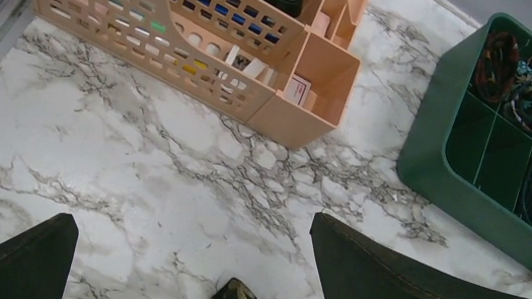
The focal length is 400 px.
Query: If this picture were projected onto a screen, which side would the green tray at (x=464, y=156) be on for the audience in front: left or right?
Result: right
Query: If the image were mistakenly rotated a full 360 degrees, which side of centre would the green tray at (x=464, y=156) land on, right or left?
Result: right
